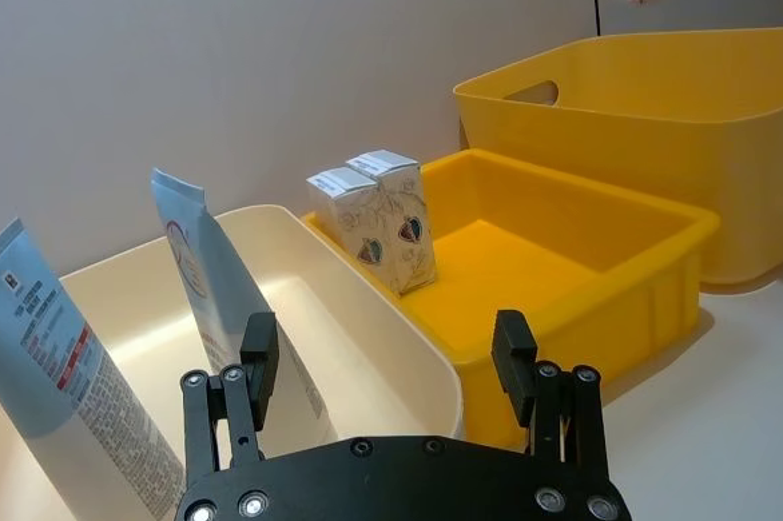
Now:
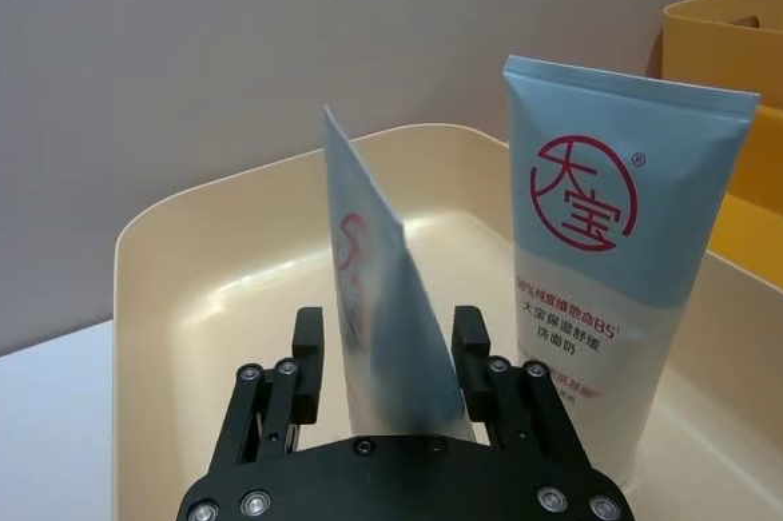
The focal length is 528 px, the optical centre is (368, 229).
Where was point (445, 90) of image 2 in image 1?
[269, 176]
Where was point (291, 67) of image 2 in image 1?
[126, 176]
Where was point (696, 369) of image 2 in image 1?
[400, 383]
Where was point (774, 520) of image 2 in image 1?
hidden
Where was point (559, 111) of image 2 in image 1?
[169, 204]
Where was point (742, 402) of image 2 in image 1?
[419, 405]
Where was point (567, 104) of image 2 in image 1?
[170, 199]
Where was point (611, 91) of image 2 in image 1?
[178, 189]
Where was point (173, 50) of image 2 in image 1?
[21, 176]
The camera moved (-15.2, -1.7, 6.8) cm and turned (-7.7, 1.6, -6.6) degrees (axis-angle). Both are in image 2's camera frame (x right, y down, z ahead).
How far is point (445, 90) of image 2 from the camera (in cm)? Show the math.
Same point in image 1: (269, 176)
Lens distortion: small
Without the rotation = (269, 176) rotated by (7.7, -1.6, 6.6) degrees = (262, 90)
Disparity in x = 262 - 445 = -183 px
Pixels from centre = 262 - 368 = -106 px
Depth = (focal length * move right - pixels from centre * move ahead) / disparity = (528 * (-15.2) - (-106) * 6.8) / (-183) = (-8025.6 - (-720.8)) / (-183) = -7304.8 / (-183) = 39.9 cm
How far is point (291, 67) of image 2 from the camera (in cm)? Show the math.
Same point in image 1: (126, 176)
Lens distortion: small
Without the rotation = (126, 176) rotated by (7.7, -1.6, 6.6) degrees = (113, 72)
Disparity in x = 113 - 291 = -178 px
Pixels from centre = 113 - 368 = -255 px
Depth = (focal length * move right - pixels from centre * move ahead) / disparity = (528 * (-15.2) - (-255) * 6.8) / (-178) = (-8025.6 - (-1734)) / (-178) = -6291.6 / (-178) = 35.3 cm
